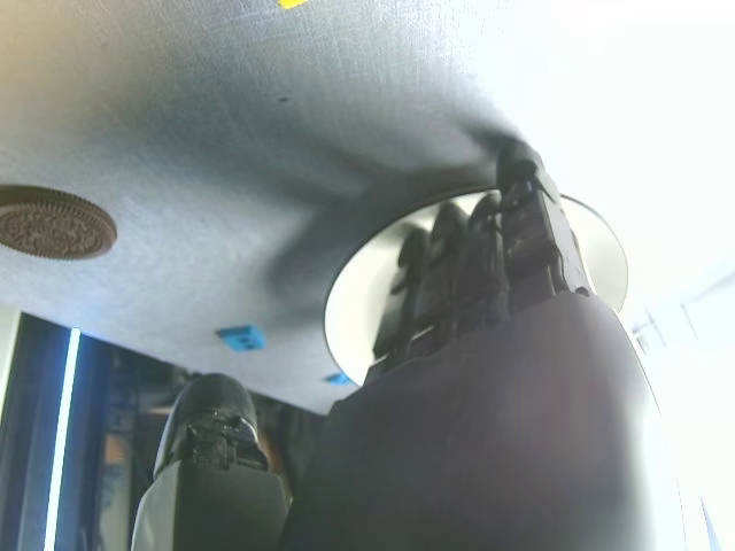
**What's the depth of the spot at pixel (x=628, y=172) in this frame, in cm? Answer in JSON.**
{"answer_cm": 19.3}

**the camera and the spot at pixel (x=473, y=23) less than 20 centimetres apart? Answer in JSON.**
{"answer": true}

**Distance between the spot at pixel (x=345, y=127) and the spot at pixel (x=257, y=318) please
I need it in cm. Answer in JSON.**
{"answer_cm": 19.5}

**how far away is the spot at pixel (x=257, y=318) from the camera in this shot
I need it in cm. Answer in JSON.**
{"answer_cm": 29.2}

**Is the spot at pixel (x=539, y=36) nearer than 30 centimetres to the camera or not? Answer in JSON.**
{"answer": true}

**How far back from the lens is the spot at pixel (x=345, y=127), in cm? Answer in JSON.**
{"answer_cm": 13.7}

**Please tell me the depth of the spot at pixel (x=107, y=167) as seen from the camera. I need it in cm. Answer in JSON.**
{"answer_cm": 13.5}

